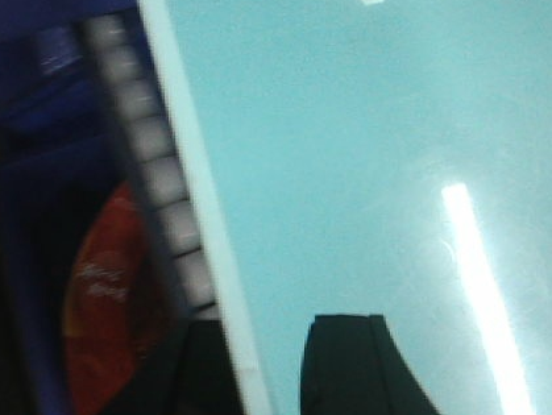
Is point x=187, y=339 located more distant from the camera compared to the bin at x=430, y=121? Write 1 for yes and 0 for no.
0
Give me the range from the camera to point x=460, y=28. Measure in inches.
8.9
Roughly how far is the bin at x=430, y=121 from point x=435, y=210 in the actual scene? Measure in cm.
3.0
